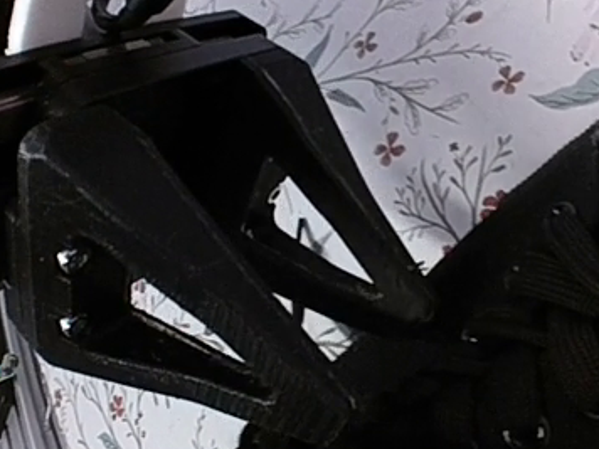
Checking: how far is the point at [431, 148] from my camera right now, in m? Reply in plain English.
Measured from the camera, the point at [431, 148] is 0.209 m away.

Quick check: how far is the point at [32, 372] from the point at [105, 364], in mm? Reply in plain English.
The estimated distance from the point at [105, 364] to the point at [32, 372] is 356 mm.

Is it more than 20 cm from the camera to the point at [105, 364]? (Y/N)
N.

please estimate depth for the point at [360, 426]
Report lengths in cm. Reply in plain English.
The point at [360, 426] is at a depth of 12.4 cm.

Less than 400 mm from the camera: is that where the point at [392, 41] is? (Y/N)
Y.

